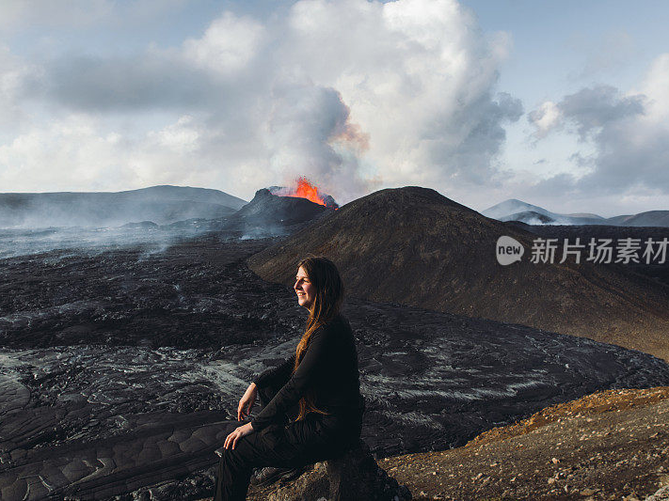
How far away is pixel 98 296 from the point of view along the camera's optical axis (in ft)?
49.8

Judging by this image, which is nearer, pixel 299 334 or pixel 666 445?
pixel 666 445

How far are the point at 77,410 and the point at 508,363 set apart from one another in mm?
8791

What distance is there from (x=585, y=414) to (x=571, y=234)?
1596 inches

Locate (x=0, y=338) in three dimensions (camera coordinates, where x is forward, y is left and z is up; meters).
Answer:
(10.43, 8.32, -2.21)

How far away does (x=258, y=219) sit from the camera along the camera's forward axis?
57355 millimetres

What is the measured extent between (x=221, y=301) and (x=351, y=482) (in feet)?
44.0

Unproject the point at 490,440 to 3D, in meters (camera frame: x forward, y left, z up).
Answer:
(6.06, -2.22, -2.71)

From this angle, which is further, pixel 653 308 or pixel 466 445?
pixel 653 308

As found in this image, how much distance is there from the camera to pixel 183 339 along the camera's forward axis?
10.9 meters

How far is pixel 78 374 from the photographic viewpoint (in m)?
8.17

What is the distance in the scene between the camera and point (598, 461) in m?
3.37

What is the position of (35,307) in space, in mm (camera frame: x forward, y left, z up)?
(13578, 9696, -1862)

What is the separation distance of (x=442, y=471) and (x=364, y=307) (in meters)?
10.9

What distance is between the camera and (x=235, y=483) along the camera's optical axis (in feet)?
7.64

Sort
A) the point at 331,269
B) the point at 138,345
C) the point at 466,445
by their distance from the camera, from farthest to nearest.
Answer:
1. the point at 138,345
2. the point at 466,445
3. the point at 331,269

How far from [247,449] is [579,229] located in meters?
51.6

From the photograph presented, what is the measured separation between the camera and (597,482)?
114 inches

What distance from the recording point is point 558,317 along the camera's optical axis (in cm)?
1366

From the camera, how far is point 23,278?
1877cm

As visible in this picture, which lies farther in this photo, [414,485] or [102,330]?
[102,330]

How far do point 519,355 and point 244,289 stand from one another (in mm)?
10732

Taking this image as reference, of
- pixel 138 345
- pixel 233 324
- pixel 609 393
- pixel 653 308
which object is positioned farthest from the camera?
pixel 653 308
